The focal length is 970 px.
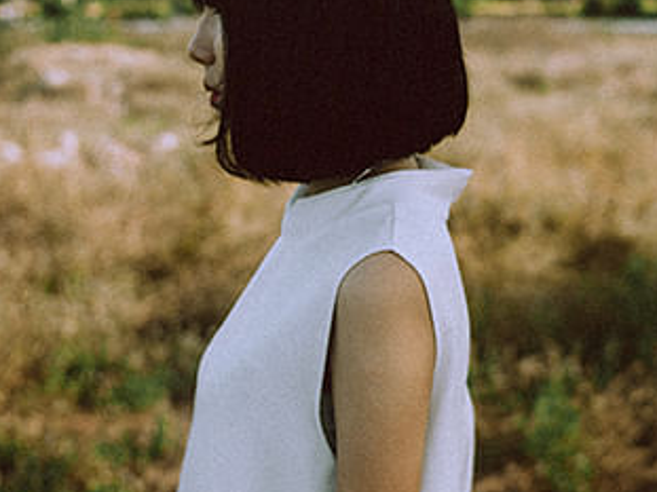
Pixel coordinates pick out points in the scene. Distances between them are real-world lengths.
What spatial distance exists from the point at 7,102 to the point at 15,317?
377cm

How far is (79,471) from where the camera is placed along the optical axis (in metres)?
3.45

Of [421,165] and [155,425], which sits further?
[155,425]

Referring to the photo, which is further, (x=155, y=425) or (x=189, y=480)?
(x=155, y=425)

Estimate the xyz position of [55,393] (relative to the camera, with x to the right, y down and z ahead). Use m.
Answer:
(-1.11, 0.60, 4.02)

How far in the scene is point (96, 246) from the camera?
5.14 m

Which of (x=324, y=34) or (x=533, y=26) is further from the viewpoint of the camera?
(x=533, y=26)

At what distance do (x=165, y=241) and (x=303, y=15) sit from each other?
4.43 m

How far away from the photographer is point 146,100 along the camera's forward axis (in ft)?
31.0

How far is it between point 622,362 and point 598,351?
13 cm

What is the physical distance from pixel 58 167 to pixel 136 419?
232cm

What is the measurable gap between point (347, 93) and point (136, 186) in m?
4.90

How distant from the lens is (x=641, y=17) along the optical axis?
25419 millimetres

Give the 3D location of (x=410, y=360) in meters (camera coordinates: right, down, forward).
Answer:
(0.08, 0.11, 0.99)

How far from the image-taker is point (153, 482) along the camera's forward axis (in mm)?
3574

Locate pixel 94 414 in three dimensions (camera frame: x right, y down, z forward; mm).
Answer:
(-949, 682, 3998)

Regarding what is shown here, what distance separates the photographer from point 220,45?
1146 mm

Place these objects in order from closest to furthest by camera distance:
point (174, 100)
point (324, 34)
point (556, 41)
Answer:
1. point (324, 34)
2. point (174, 100)
3. point (556, 41)

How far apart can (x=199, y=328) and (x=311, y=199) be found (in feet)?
12.2

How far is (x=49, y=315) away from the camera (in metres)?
4.35

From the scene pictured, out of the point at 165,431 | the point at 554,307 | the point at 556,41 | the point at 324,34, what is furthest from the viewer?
the point at 556,41

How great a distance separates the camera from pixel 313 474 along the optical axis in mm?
1100

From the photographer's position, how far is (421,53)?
3.68 ft
